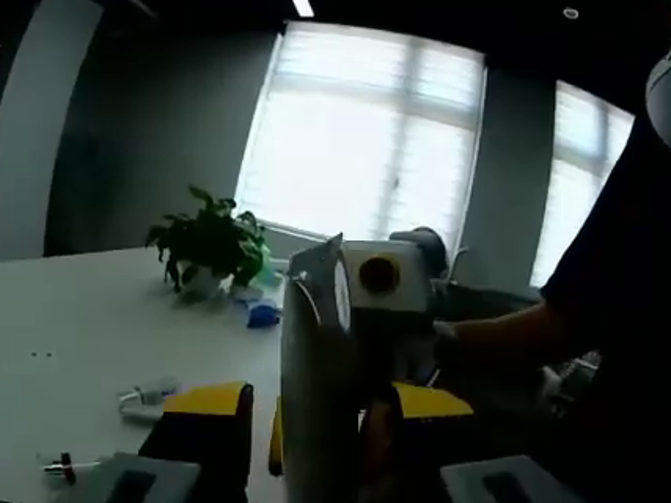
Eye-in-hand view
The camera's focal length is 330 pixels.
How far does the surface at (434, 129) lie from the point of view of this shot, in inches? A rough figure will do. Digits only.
93
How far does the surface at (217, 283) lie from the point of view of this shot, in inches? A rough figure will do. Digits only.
41
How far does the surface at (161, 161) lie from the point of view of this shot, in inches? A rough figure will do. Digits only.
101
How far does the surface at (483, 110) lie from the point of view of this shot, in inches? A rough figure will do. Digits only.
88
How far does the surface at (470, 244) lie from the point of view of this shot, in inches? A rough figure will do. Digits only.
92
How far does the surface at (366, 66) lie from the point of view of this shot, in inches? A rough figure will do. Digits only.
93
